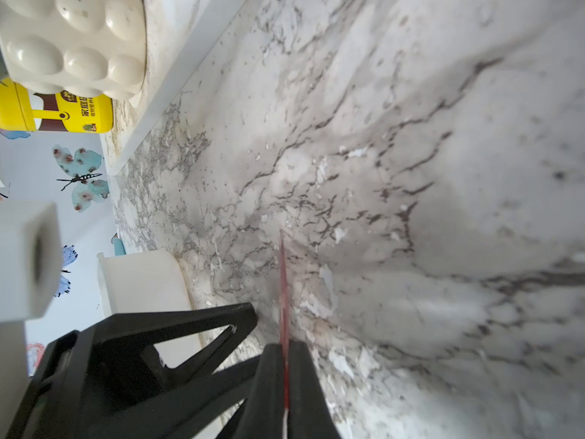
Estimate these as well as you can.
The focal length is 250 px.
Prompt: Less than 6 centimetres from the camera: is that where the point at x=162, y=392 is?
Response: No.

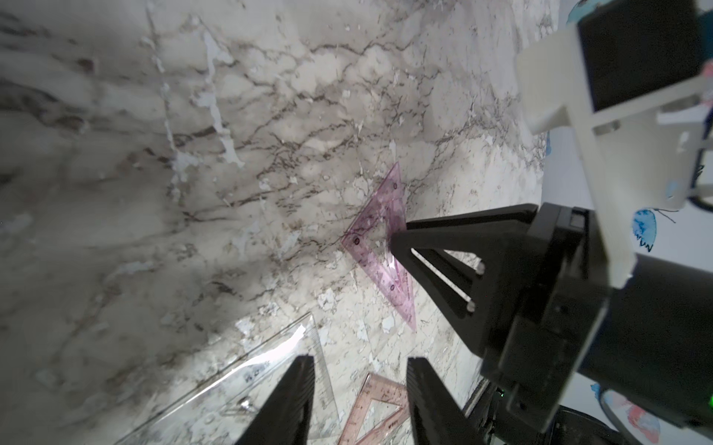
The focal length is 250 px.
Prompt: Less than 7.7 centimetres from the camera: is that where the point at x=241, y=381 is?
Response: No.

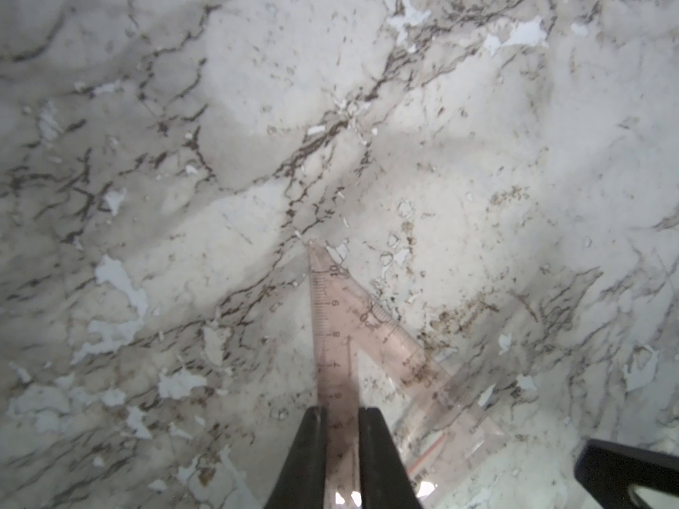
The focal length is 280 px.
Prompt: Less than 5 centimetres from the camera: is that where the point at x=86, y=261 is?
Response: No.

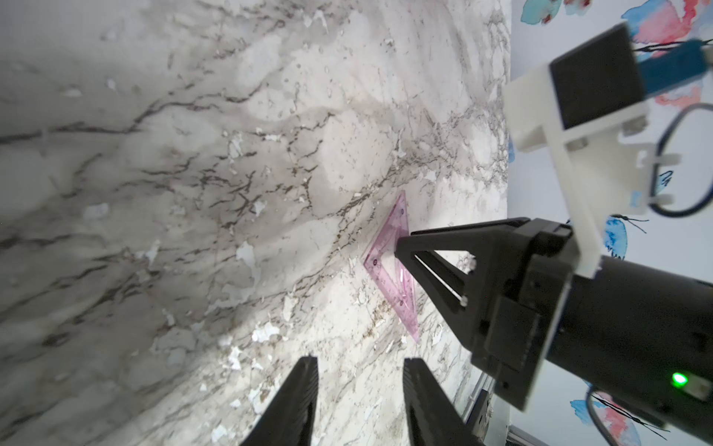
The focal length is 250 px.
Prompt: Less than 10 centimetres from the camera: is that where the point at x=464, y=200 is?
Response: No.

